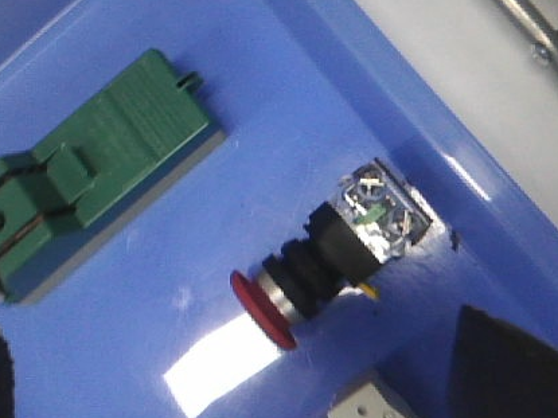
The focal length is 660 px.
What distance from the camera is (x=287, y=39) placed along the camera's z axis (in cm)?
29.5

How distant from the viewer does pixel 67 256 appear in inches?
11.02

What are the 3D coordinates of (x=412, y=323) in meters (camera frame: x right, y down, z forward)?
(0.055, 0.047, 0.277)

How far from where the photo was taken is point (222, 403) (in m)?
0.284

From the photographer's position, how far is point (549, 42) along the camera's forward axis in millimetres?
262

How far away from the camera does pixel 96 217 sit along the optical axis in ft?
0.883

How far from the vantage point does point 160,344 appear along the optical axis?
11.46 inches

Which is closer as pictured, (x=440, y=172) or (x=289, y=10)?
(x=440, y=172)

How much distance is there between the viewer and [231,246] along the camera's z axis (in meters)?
0.291

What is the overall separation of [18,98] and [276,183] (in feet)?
0.431

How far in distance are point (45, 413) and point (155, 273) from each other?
3.24 inches

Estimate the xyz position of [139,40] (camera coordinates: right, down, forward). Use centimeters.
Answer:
(-6.5, -7.8, 30.5)

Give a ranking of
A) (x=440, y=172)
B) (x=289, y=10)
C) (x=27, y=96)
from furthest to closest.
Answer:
(x=27, y=96)
(x=289, y=10)
(x=440, y=172)

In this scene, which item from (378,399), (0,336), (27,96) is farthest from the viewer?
(27,96)

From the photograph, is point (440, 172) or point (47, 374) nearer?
point (440, 172)

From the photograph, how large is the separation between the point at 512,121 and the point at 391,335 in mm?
102

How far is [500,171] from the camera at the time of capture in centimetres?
25.0

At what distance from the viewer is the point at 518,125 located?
0.282 m

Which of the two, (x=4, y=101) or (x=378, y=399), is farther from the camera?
(x=4, y=101)

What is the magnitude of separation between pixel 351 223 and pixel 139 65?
0.110 metres

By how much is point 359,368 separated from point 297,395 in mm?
28

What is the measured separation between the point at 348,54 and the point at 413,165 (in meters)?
0.052

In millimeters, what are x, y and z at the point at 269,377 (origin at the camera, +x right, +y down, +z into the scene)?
(-4, 72, 282)
